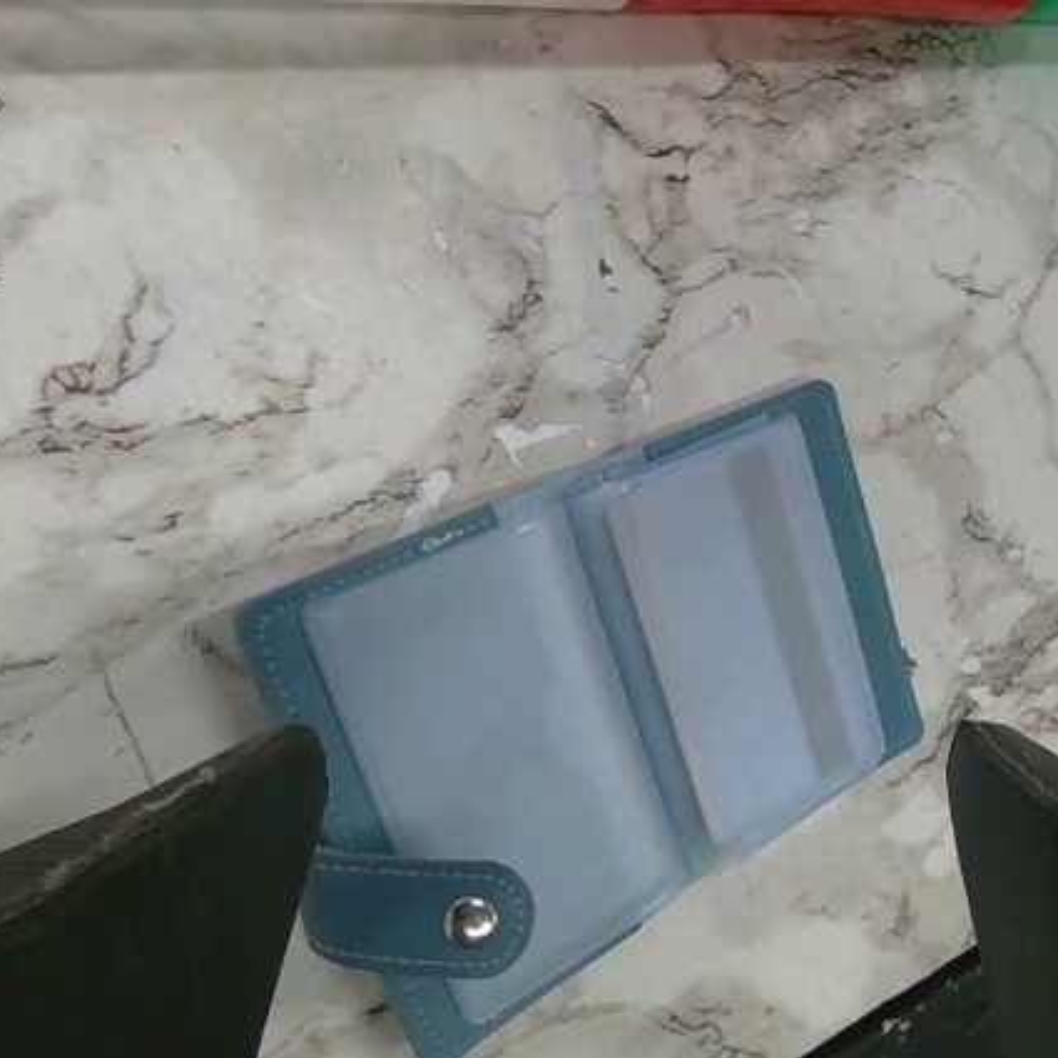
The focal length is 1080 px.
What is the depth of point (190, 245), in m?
0.200
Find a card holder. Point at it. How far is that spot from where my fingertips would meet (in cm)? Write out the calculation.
Where the fingertips would meet: at (640, 747), depth ≈ 14.9 cm
Card holder: at (591, 678), depth ≈ 23.8 cm
Forward = object depth − fingertip depth = 23.8 − 14.9 = 8.9 cm
Right of the fingertips ≈ -1.5 cm
Down from the fingertips ≈ -0.4 cm
Distance = √(forward² + right² + down²) = √(8.9² + (-1.5)² + (-0.4)²) = 9.0 cm
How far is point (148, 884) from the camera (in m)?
0.098
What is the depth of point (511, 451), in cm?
23.7
